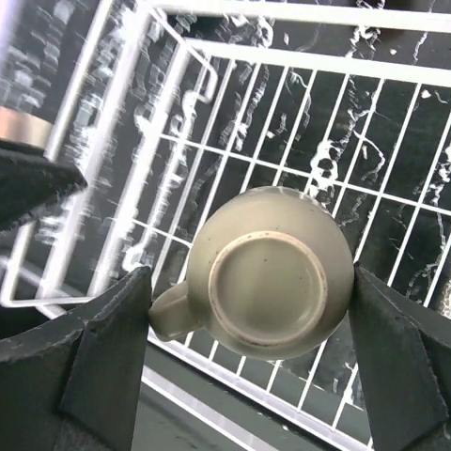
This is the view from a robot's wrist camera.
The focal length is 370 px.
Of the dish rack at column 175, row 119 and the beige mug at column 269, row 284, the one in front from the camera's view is the beige mug.
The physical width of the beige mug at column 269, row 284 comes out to 5.8 centimetres.
